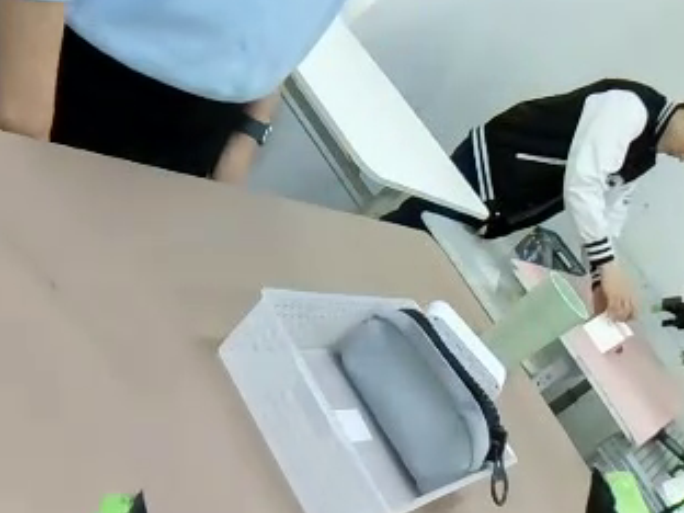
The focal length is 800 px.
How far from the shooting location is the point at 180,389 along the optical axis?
602mm

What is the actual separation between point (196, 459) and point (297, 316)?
0.627ft

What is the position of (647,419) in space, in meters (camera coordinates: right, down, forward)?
(0.830, 0.440, 2.022)

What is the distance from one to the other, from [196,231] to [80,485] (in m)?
0.355

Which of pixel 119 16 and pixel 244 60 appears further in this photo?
pixel 244 60

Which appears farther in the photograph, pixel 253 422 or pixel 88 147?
pixel 88 147

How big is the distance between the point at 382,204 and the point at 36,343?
3.694ft

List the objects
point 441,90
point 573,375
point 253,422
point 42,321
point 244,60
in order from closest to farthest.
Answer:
point 42,321 < point 253,422 < point 244,60 < point 573,375 < point 441,90

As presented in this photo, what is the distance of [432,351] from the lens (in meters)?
0.788

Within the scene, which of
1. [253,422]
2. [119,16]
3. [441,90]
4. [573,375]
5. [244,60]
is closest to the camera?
[253,422]

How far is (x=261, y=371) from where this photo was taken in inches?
25.21

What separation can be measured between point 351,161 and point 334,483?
1016mm

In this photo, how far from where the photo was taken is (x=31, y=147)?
0.655 meters

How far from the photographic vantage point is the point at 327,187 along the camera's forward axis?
162.4 centimetres

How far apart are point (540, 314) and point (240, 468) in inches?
24.77

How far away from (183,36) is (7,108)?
0.628ft

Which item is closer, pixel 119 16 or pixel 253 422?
pixel 253 422

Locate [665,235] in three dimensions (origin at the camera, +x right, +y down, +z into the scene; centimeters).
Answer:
(138.9, -9.0, 323.2)

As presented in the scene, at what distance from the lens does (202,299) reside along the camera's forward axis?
2.321 feet

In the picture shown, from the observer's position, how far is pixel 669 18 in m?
3.175

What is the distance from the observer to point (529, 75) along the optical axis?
3001 millimetres

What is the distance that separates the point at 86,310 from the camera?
576 millimetres

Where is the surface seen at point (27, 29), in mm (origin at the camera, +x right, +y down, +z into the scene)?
(-264, -192, 617)
